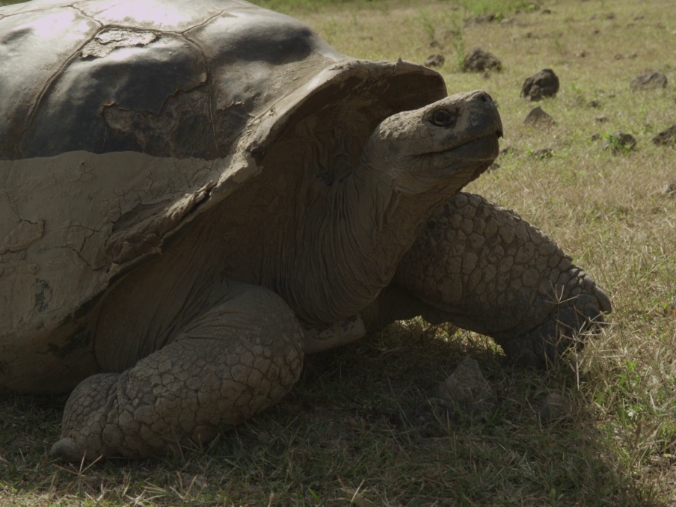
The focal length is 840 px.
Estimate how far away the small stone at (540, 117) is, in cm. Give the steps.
Endpoints: (523, 121), (556, 122)
Actual size ≈ 22.7 cm
Apparent size = √((556 - 523)² + (122 - 121)²) = 33 px
Distance from the camera = focal length × actual size / apparent size = 840 × 22.7 / 33 = 577.8 cm
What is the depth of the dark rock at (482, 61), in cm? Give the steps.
Endpoints: (461, 64), (501, 64)
Actual size ≈ 39.6 cm
Apparent size = 501 - 461 = 40 px
Distance from the camera = focal length × actual size / apparent size = 840 × 39.6 / 40 = 831.6 cm
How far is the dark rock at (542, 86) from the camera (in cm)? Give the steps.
Endpoints: (521, 85), (559, 85)
Actual size ≈ 30.7 cm
Apparent size = 559 - 521 = 38 px
Distance from the camera = focal length × actual size / apparent size = 840 × 30.7 / 38 = 678.6 cm
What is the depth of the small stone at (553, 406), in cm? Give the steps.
Endpoints: (538, 409), (571, 409)
Actual size ≈ 9.3 cm
Apparent size = 571 - 538 = 33 px
Distance from the camera = focal length × actual size / apparent size = 840 × 9.3 / 33 = 236.7 cm
